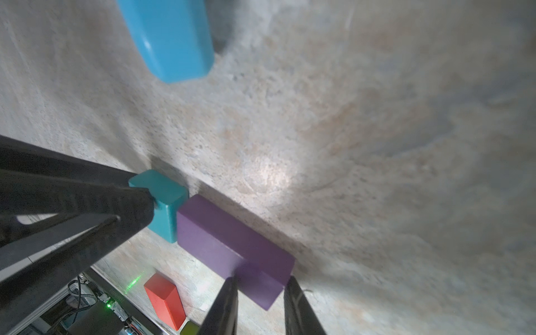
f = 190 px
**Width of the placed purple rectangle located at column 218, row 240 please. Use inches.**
1.2 inches.

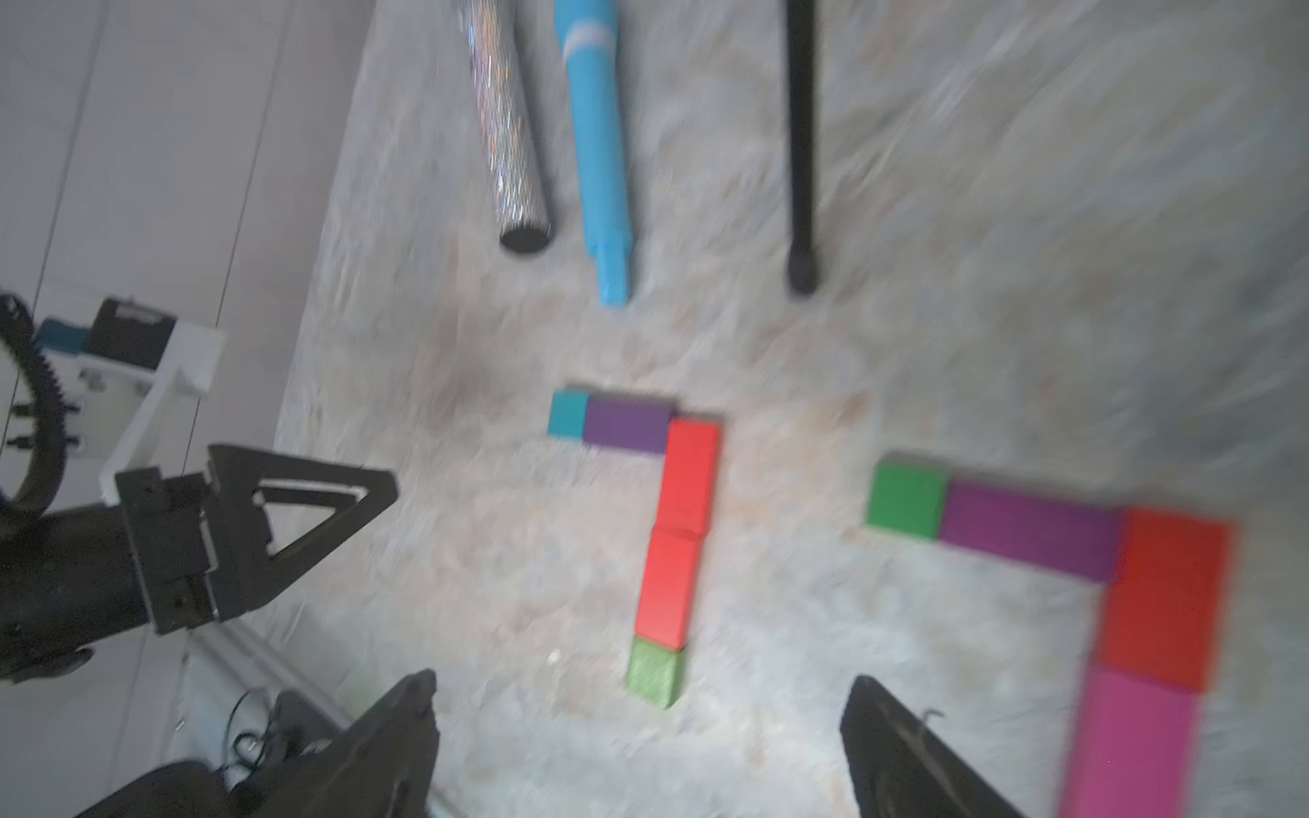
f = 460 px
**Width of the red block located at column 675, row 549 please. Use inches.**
1.2 inches.

